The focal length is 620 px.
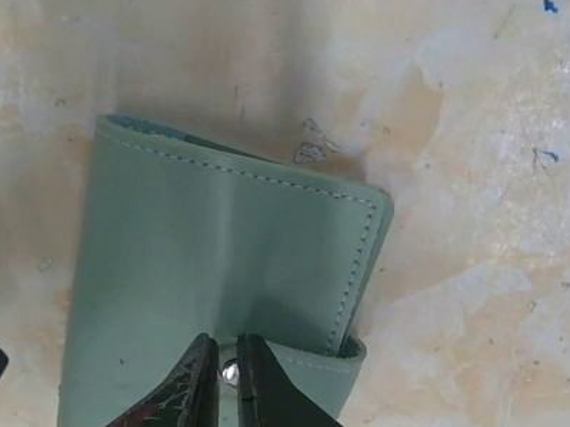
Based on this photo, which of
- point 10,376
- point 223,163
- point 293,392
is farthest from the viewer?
point 10,376

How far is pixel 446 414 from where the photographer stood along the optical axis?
184mm

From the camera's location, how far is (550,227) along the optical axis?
6.38 inches

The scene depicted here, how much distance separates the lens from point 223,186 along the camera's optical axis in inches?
5.81

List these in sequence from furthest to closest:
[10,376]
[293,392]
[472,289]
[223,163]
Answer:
[10,376] → [472,289] → [223,163] → [293,392]

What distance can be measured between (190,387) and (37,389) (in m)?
0.120

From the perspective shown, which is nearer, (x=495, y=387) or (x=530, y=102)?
(x=530, y=102)

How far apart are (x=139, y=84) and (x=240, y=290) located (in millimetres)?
60

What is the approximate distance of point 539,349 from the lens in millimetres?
173

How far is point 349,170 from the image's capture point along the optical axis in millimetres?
163

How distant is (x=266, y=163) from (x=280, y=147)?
0.058ft

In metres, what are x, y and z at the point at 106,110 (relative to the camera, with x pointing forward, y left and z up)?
(0.165, 0.048, 0.027)

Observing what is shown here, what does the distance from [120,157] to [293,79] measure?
0.047 m

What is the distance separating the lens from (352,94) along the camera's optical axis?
0.157 metres

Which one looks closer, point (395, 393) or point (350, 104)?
point (350, 104)

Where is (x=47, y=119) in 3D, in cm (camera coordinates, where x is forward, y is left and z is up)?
(16.8, 6.5, 2.6)

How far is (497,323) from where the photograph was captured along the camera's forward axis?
0.172 m

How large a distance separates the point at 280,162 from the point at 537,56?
0.066m

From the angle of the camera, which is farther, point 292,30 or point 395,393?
point 395,393

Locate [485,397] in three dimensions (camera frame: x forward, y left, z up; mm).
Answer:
(180, -58, -54)

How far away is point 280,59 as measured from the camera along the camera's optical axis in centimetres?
15.6

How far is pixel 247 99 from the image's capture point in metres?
0.160
